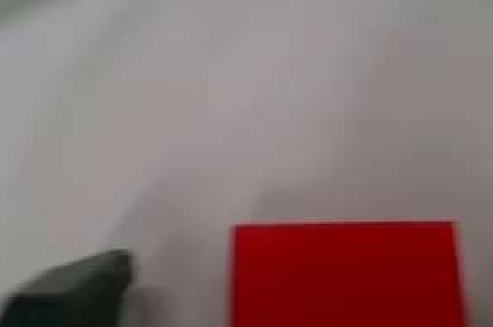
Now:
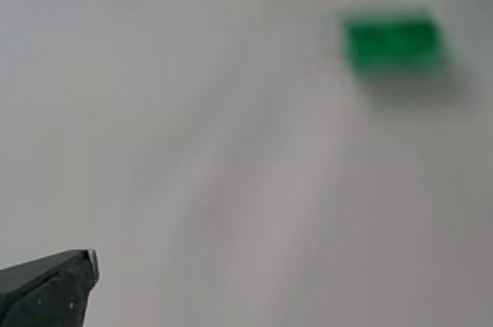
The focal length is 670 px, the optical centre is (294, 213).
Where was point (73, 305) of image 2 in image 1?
on the gripper
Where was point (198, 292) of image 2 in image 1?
[180, 229]
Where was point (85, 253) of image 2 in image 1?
on the gripper
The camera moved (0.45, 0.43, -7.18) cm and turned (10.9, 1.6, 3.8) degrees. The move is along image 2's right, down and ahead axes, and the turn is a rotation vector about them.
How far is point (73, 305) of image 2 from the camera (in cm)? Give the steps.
Match in image 1: it moves with the camera, so can't triangulate
Depth by eye: about 9.3 cm
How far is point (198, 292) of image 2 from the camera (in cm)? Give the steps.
Match in image 1: (180, 229)
Lens distortion: small
Corrected for the turn = (180, 229) rotated by (-10.9, -1.6, -3.8) degrees = (163, 368)
Disparity in y = 368 - 292 = 76 px
Pixels from centre = 368 - 213 = 155 px
Depth = (focal length * move down - pixels from centre * move ahead) / disparity = (670 * 0.43 - 155 * (-7.18)) / 76 = (288.1 - (-1112.9)) / 76 = 1401 / 76 = 18.4 cm
